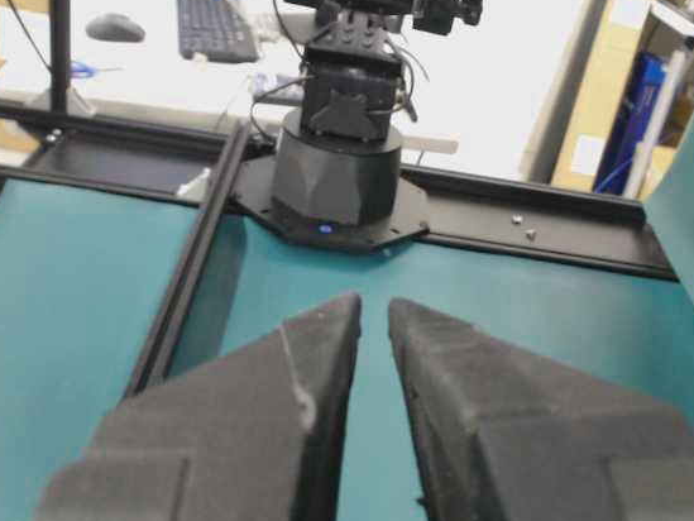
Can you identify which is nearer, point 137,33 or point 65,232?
point 65,232

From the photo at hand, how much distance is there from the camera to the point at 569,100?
2.437 m

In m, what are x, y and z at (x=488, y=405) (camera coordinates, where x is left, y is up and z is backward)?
(-0.017, -0.017, -0.096)

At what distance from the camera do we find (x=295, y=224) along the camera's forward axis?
0.801m

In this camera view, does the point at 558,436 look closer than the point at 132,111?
Yes

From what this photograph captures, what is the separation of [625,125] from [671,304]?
1.907 meters

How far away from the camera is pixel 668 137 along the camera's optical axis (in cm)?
250.2

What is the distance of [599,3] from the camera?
2.303 m

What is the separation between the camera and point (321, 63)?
29.33 inches

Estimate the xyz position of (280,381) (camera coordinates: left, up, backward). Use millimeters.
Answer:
(9, -16, -106)

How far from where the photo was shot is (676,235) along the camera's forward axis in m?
0.845

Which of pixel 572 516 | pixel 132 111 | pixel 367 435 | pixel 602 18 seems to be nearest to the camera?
pixel 572 516

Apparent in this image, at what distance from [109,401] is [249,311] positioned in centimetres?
15.6

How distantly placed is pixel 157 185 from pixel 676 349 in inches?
21.25

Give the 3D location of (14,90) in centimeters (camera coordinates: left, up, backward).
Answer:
(48.1, 24.6, -120.7)

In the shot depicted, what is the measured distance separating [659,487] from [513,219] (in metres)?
0.861

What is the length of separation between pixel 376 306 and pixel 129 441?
25.08 inches

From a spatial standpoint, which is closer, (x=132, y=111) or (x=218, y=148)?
(x=218, y=148)

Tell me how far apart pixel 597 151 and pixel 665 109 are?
0.234 meters

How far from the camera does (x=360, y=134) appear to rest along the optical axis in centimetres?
77.6

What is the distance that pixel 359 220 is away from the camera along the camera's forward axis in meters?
0.813

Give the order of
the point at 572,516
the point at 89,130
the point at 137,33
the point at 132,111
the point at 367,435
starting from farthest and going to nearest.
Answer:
the point at 137,33 → the point at 132,111 → the point at 89,130 → the point at 367,435 → the point at 572,516

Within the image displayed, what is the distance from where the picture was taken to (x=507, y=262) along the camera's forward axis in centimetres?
83.3
